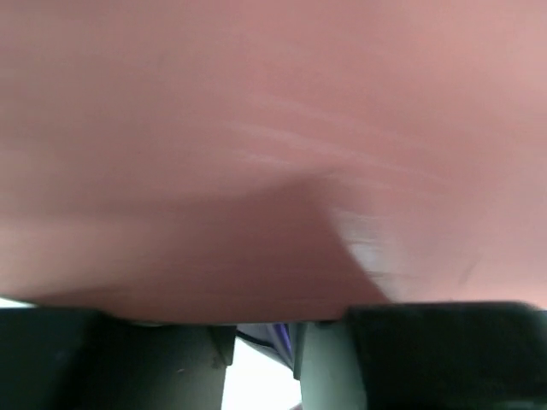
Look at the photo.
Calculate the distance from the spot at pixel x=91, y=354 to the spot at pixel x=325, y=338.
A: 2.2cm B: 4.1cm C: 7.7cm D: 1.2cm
A
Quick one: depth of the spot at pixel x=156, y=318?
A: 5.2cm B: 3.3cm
B
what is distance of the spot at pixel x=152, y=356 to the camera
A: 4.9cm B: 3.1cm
B
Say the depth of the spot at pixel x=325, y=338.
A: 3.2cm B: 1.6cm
A
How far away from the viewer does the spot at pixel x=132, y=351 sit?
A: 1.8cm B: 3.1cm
B
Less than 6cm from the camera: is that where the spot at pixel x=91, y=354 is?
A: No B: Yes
B
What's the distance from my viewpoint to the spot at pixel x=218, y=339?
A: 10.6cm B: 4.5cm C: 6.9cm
B
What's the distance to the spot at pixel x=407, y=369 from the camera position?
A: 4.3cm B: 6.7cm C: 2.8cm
C
